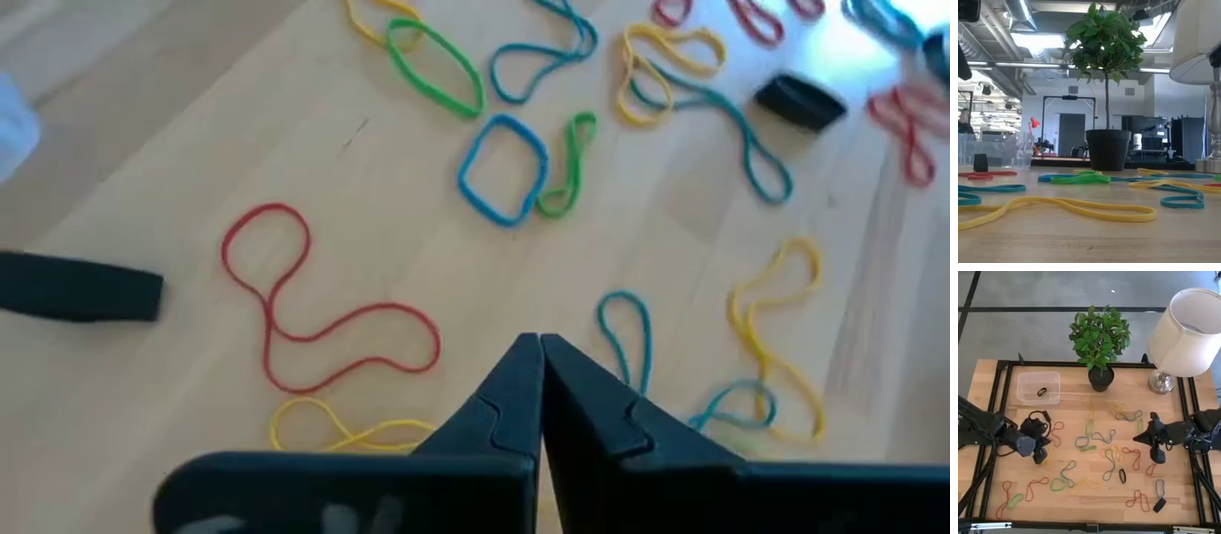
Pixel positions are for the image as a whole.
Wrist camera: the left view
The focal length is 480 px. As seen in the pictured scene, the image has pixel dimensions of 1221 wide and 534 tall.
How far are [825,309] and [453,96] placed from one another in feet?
0.857

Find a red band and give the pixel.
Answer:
(309,339)

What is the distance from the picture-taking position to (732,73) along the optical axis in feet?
1.115

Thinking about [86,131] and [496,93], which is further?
[496,93]

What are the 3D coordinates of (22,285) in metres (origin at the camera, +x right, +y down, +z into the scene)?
(-0.172, 0.005, 0.179)

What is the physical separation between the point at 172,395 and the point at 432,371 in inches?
4.39

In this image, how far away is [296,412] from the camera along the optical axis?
0.692 feet

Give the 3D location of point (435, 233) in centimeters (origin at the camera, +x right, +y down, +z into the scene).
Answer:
(-2.3, -2.0, 25.2)

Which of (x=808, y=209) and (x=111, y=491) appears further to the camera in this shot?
(x=808, y=209)

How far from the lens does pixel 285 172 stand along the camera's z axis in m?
0.243

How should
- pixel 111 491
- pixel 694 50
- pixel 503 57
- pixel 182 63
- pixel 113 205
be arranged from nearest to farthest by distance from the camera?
pixel 111 491
pixel 113 205
pixel 182 63
pixel 503 57
pixel 694 50

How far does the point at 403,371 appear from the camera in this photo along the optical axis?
22.7cm

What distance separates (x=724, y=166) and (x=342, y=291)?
252mm

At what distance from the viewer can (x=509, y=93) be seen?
0.290m

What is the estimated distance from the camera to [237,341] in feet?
0.703

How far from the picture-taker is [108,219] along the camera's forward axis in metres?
0.218

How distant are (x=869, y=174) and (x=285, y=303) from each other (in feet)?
1.305

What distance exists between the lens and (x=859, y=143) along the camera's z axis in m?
0.348
